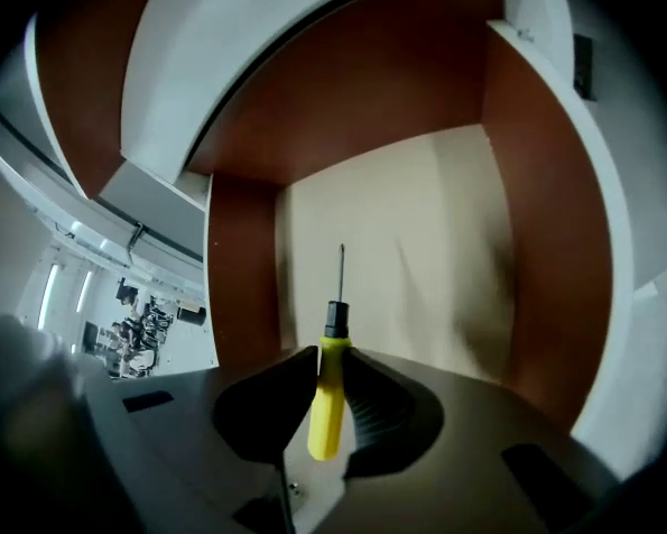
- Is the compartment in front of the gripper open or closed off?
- It is open at the front, so its inside can be seen.
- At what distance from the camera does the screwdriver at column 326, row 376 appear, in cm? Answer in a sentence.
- The z-distance from the camera to the screwdriver at column 326, row 376 is 9.8 cm.
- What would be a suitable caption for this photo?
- A robotic gripper works in front of a reddish-brown compartment with a pale back panel.
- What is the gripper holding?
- A yellow and black screwdriver
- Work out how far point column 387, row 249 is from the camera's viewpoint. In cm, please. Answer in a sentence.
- Point column 387, row 249 has a depth from the camera of 15.1 cm.
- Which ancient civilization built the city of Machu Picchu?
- The Inca civilization built Machu Picchu.
